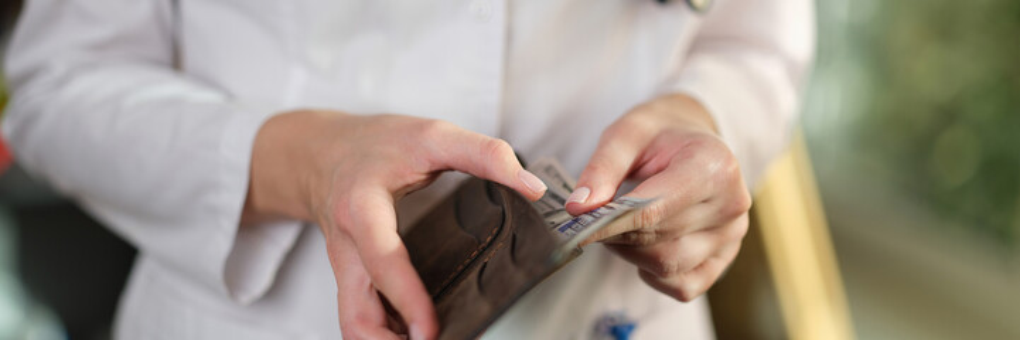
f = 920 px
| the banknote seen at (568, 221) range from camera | 42.7 cm |
